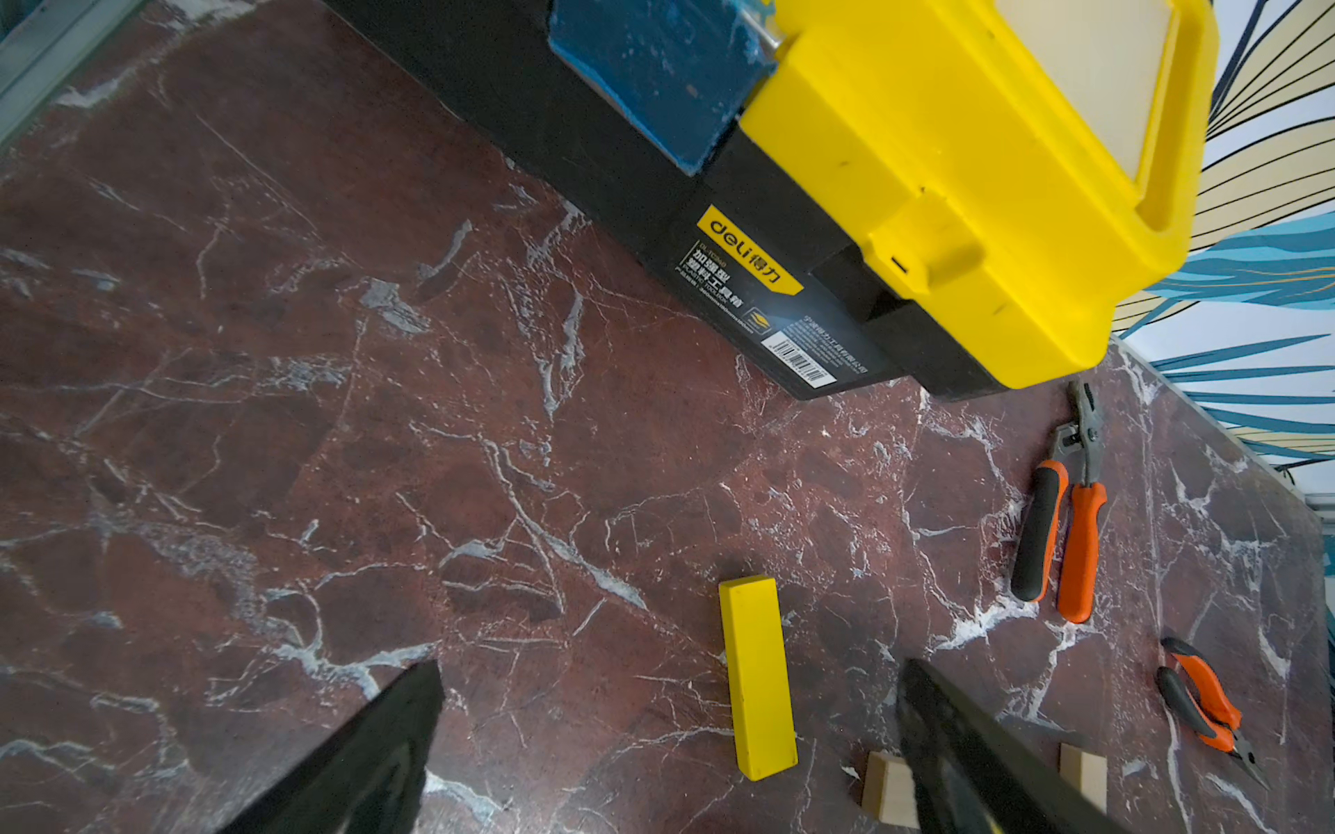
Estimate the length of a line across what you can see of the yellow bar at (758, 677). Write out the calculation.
Physical span: about 3.2 cm
Edge pixels: (729, 681), (787, 674)
Span in the image = sqrt((787 - 729)^2 + (681 - 674)^2) = 58 px
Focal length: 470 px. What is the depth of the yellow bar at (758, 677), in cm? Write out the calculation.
Depth = focal length * physical span / span in the image = 470 * 3.2 / 58 = 25.9 cm
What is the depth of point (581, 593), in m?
0.235
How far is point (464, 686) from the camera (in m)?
0.210
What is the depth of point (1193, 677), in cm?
40.8
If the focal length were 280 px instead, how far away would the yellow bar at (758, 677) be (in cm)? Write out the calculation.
Depth = focal length * physical span / span in the image = 280 * 3.2 / 58 = 15.4 cm
